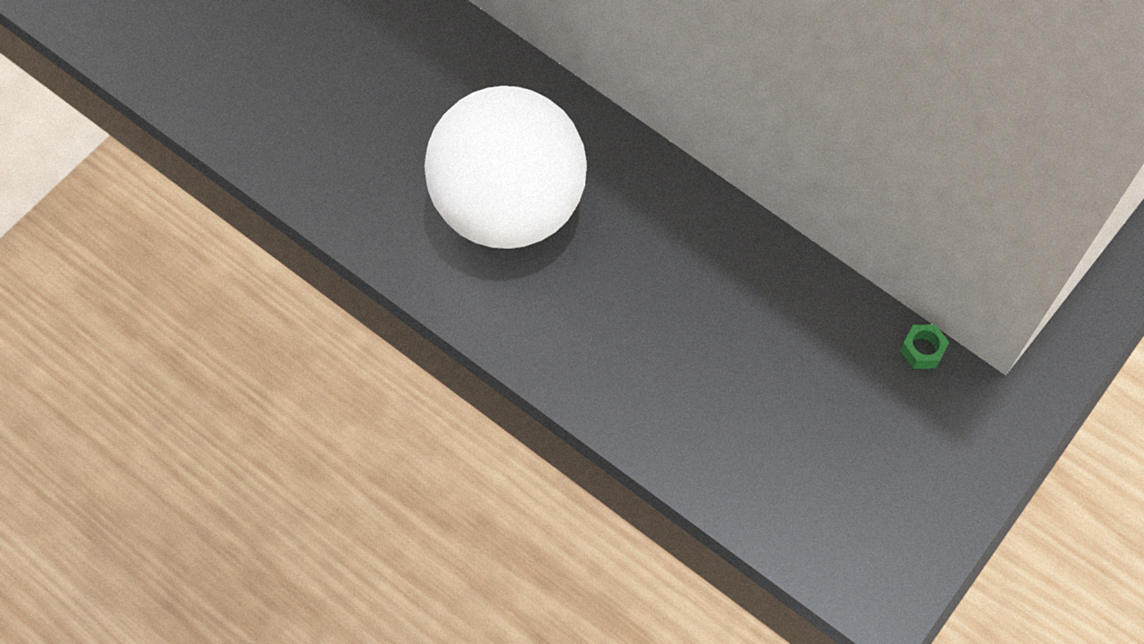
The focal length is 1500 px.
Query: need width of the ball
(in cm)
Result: In reality, the ball is 3.9 cm wide.
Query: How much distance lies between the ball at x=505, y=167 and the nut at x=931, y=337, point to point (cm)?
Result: The ball at x=505, y=167 and the nut at x=931, y=337 sit about 11.3 cm from each other.
